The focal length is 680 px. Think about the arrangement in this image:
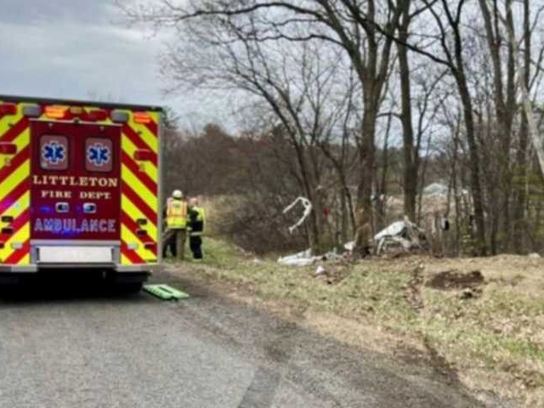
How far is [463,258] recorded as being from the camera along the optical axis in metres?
16.0

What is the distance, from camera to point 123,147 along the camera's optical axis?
9.57 meters

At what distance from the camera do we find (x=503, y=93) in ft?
74.7

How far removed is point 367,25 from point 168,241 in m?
8.04

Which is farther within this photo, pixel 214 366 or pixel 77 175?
pixel 77 175

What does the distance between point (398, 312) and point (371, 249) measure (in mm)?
9251

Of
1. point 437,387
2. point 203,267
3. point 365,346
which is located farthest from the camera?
point 203,267

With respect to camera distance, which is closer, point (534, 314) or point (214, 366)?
point (214, 366)

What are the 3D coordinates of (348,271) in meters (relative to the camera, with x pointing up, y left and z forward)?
(-1.40, -1.60, 14.22)

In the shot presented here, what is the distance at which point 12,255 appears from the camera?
9.00 metres

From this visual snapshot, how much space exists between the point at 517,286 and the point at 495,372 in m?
5.56

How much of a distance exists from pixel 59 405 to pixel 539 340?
5.10m

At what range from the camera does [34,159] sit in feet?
30.0

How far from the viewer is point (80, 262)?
9.27 metres

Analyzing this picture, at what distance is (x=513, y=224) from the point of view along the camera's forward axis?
64.8ft

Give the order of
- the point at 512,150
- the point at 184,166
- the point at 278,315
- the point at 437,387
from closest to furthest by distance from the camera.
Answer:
the point at 437,387
the point at 278,315
the point at 512,150
the point at 184,166

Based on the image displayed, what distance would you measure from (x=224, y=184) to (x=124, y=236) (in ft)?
106

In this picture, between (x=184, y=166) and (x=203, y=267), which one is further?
(x=184, y=166)

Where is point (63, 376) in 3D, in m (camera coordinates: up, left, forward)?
(-1.40, 1.70, 5.55)

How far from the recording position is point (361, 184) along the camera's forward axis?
1960cm

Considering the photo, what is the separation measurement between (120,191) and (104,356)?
3.75 meters

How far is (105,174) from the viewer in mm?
9529

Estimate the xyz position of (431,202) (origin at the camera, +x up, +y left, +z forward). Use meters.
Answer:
(0.08, -9.64, 41.49)
